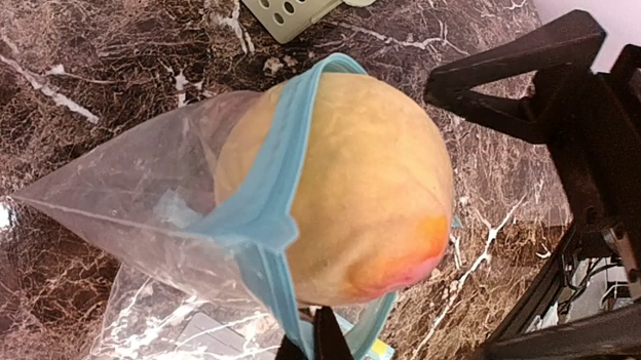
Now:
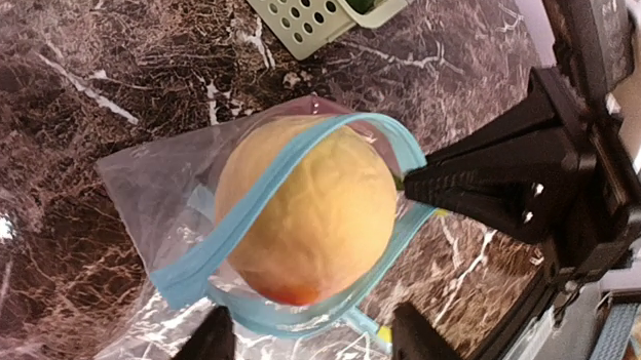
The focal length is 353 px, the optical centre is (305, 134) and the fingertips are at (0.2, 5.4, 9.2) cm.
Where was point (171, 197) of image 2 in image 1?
[138, 201]
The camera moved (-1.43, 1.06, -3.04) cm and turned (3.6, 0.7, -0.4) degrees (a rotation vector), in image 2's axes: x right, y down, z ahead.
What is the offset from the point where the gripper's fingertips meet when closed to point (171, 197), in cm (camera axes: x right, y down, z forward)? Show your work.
In image 1: (138, 201)
Lens distortion: too large to triangulate
Depth by eye ≈ 20.8 cm
Right of the camera ≈ -8.4 cm
Down from the camera ≈ 3.9 cm
From the fingertips = (right, down, depth) − fingertips = (-8.4, 3.9, 20.8) − (0.2, 5.4, 9.2) = (-8.6, -1.5, 11.6) cm
Would closing now pinch that exact spot? no
